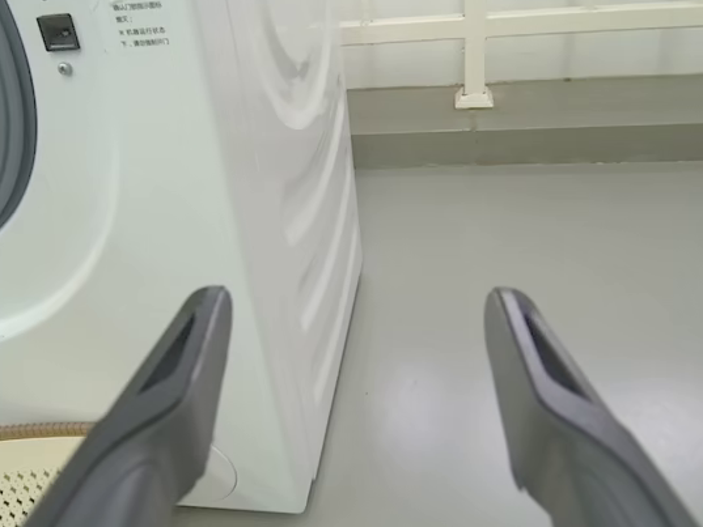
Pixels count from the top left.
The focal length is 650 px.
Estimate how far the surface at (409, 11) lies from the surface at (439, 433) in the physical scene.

929 millimeters

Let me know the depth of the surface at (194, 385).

86 millimeters

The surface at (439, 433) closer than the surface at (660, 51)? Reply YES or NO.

YES

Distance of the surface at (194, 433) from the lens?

86 millimeters

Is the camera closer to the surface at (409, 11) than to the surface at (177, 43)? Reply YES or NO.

NO

